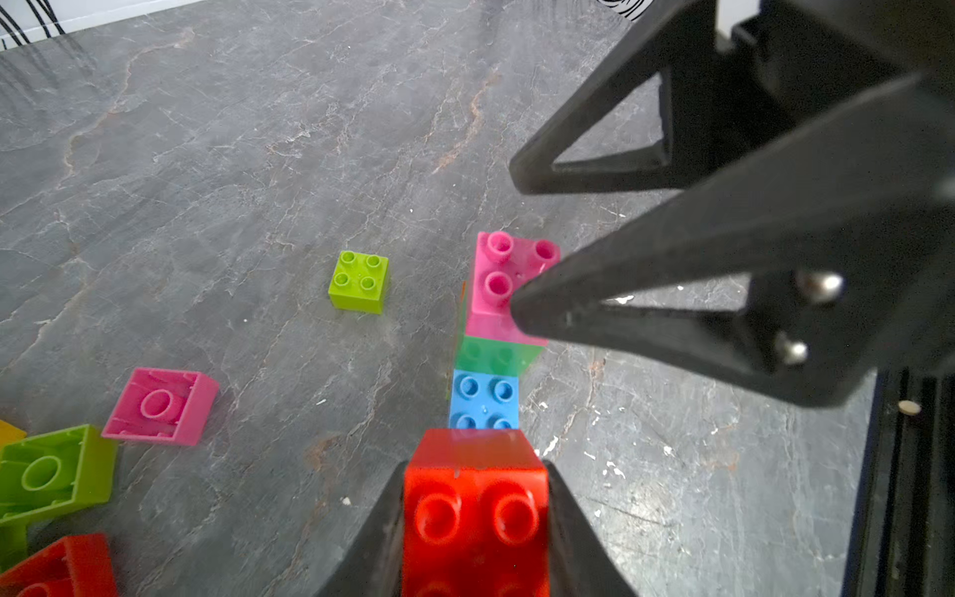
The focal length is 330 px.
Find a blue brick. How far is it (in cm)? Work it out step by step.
Pixel: (482, 394)
Opposite edges: (450, 399), (518, 400)
Size in the image = √((518 − 450)² + (400 − 399)²) = 68 px
Physical size ≈ 2.7 cm
Depth = focal length × physical size ÷ size in the image = 330 × 2.7 ÷ 68 = 13.1 cm
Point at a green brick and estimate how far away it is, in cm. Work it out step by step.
Pixel: (359, 280)
Opposite edges: (354, 310), (363, 254)
Size in the image = √((363 − 354)² + (310 − 254)²) = 57 px
Physical size ≈ 3.5 cm
Depth = focal length × physical size ÷ size in the image = 330 × 3.5 ÷ 57 = 20.3 cm
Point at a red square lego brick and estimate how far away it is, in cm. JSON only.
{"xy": [475, 475], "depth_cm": 7.4}
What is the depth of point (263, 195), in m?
0.258
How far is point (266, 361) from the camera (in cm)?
20.3
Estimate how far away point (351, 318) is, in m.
0.224
